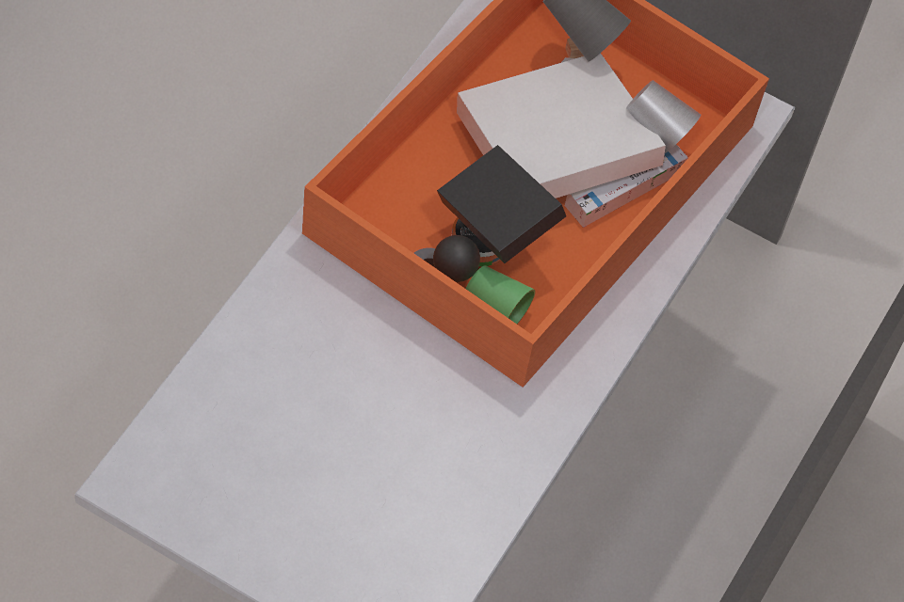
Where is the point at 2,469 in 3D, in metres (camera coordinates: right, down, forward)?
(-0.761, 0.286, 3.780)

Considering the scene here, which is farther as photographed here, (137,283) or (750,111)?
(137,283)

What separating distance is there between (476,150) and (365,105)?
0.937m

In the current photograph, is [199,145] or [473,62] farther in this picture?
[199,145]

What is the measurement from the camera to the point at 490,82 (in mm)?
3417

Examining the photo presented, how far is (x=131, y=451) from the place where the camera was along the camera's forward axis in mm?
3035

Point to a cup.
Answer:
(663, 114)

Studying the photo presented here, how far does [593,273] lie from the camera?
10.200ft

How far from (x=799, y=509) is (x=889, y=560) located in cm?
79.4

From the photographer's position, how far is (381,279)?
318.7cm

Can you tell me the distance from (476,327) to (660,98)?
0.459 m

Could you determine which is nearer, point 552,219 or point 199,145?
point 552,219

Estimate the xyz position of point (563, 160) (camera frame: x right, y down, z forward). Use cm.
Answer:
(16.2, -20.4, 323.5)

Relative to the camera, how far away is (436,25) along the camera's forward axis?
436.7 centimetres

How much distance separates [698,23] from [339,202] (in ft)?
3.146

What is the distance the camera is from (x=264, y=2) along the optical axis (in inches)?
171.67

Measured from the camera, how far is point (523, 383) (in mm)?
3132

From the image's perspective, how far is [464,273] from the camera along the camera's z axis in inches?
123.26

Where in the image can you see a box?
(562,125)
